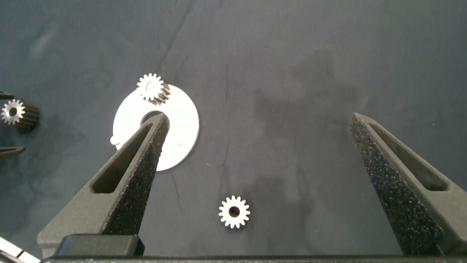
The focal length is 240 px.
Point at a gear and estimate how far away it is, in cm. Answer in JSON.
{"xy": [234, 214], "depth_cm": 32.6}
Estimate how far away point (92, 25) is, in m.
0.423
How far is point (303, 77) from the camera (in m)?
0.360
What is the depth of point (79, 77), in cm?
40.8
